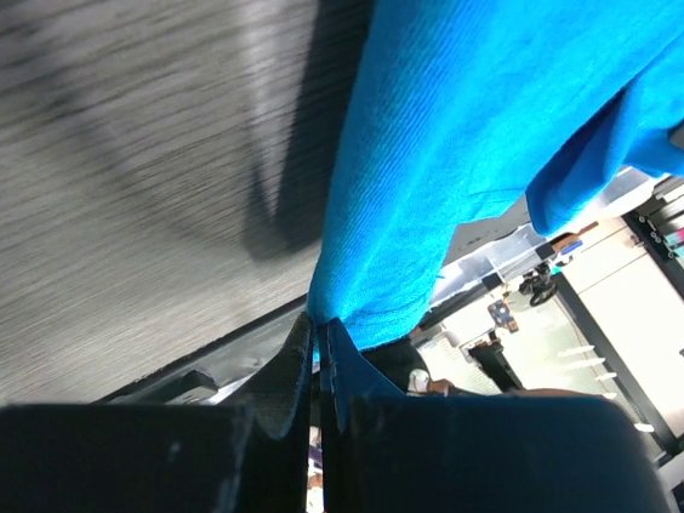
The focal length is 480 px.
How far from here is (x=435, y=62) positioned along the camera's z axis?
0.070m

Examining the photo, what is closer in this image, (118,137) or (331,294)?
(118,137)

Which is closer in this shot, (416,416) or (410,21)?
(416,416)

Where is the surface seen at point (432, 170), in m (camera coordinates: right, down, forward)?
(0.022, -0.021, 0.116)

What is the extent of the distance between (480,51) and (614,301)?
4.129 metres

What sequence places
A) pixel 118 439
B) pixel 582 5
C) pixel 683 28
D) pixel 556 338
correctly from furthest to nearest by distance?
pixel 556 338 → pixel 683 28 → pixel 582 5 → pixel 118 439

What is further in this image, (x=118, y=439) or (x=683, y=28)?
(x=683, y=28)

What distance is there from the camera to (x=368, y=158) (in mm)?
86

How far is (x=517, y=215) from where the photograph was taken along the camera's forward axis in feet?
1.020

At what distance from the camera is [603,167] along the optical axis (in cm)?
15.3

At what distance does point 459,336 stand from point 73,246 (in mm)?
986

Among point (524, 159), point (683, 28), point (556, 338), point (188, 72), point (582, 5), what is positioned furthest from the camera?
point (556, 338)

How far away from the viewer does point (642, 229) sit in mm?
3727

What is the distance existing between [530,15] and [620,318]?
13.473ft

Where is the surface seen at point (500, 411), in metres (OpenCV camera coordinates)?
(0.011, 0.011, 0.034)

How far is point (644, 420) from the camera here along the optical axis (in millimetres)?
3413

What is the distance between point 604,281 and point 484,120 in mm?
4106

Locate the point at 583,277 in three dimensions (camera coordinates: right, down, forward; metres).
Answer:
(1.876, 0.161, 3.721)

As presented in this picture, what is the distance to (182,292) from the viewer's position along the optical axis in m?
0.130

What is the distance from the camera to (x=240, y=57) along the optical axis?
2.42 inches

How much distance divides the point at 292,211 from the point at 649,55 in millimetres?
98

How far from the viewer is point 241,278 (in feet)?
0.479
